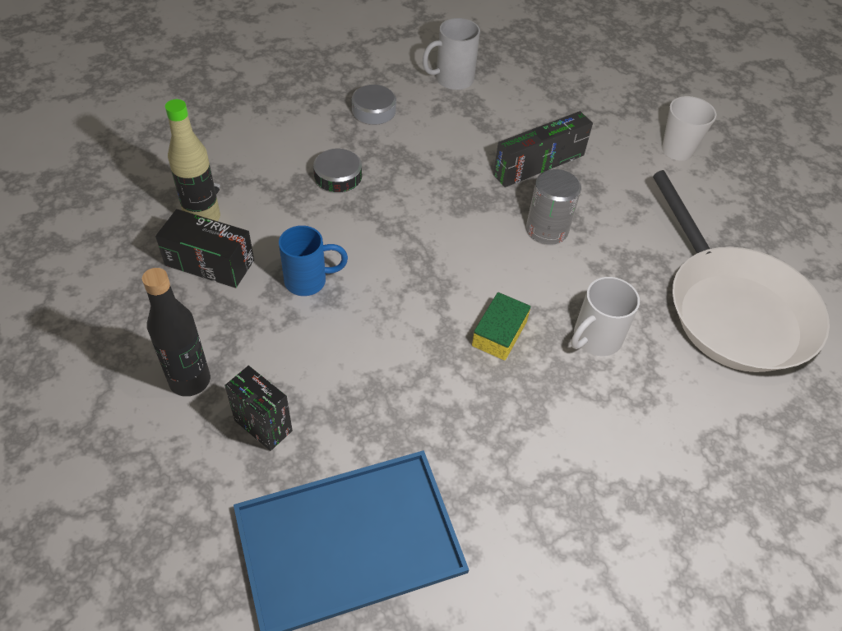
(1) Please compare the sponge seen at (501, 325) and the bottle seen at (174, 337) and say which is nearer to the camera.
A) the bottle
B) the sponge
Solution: A
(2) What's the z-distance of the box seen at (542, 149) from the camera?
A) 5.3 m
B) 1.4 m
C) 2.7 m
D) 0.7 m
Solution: B
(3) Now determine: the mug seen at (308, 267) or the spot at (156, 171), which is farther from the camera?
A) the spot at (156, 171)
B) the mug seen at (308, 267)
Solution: A
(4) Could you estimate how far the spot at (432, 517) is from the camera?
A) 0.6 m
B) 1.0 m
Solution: B
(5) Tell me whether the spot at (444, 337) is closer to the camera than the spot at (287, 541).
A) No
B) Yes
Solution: A
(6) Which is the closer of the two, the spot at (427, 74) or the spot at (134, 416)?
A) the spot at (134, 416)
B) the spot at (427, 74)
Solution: A
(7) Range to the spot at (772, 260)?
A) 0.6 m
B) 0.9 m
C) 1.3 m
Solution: C
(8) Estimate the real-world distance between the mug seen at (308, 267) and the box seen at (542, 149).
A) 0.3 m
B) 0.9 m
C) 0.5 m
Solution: C
